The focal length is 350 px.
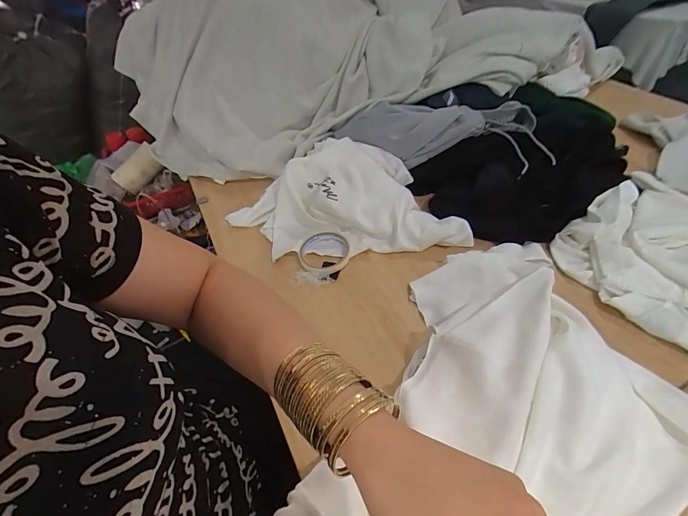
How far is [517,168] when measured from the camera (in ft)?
1.992

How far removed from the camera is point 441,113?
24.77 inches

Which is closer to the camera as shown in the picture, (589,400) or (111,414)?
(111,414)

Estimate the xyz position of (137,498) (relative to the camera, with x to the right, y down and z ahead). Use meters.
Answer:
(-0.099, 0.115, 0.166)

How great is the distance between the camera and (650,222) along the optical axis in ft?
1.802

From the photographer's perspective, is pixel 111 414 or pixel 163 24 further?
pixel 163 24

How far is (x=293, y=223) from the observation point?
0.652 meters

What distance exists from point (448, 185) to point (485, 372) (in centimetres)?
37.5

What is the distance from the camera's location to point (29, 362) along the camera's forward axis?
152 millimetres

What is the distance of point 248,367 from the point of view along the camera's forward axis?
0.898ft

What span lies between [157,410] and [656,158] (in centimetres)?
96.2

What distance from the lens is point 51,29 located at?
1993 mm

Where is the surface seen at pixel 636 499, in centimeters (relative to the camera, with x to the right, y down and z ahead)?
(27.3, 22.5, 32.3)

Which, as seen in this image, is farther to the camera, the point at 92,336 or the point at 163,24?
the point at 163,24

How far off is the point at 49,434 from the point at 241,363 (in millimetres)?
139

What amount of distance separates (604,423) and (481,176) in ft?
1.338

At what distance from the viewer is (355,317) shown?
520 millimetres

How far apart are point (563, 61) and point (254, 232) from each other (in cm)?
77.0

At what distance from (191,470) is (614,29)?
1910 millimetres

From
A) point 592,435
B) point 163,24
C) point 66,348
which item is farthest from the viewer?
point 163,24

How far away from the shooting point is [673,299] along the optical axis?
0.456 m

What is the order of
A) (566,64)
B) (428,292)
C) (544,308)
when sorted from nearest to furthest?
(544,308) → (428,292) → (566,64)

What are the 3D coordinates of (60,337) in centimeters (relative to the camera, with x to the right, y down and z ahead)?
(-13.6, 3.8, 16.6)
